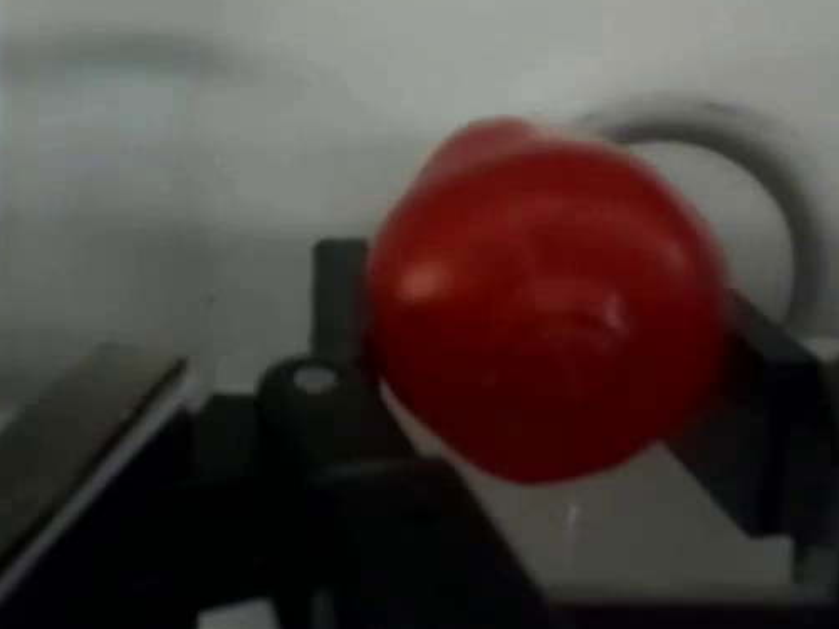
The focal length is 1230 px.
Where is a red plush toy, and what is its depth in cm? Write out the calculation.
Pixel: (542, 284)
Edges: (412, 188), (685, 426)
Apparent size = sqrt((685 - 412)^2 + (426 - 188)^2) = 362 px
Real size: about 4.0 cm
Depth = focal length * real size / apparent size = 1230 * 4.0 / 362 = 13.6 cm
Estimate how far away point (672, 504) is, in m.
0.18
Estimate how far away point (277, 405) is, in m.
0.12
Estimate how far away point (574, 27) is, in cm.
17.1
